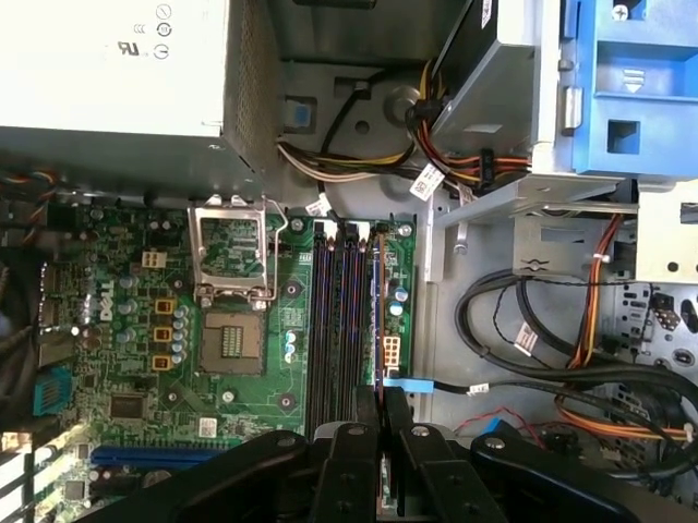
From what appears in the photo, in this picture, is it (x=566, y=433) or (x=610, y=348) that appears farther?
(x=610, y=348)

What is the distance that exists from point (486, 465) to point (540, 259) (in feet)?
0.571

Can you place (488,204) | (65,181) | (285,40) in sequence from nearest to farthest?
(488,204) < (65,181) < (285,40)

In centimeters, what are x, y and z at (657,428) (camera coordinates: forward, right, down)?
(22.4, 16.1, 8.5)

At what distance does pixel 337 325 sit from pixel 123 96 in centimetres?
18.1

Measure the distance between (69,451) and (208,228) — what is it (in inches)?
6.84

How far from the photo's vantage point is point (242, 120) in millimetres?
172

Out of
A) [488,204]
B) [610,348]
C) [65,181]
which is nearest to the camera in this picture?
[488,204]

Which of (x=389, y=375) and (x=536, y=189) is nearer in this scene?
(x=536, y=189)

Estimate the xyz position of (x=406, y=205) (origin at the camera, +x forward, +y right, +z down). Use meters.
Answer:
(0.299, 0.039, -0.042)

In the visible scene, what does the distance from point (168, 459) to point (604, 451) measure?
293 mm

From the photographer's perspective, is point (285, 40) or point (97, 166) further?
point (285, 40)

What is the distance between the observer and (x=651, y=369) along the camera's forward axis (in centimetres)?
24.7

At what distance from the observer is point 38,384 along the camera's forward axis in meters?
0.252

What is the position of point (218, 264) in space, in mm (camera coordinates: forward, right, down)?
(283, -86, -2)

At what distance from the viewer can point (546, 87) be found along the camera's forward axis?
141mm

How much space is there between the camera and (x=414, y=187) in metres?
0.266

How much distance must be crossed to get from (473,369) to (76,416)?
269 millimetres

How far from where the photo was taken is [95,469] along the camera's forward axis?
278mm

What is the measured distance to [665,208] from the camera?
14.7 centimetres

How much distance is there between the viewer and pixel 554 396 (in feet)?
0.976

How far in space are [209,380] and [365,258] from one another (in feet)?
0.429

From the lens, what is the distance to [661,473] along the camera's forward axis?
21.2cm
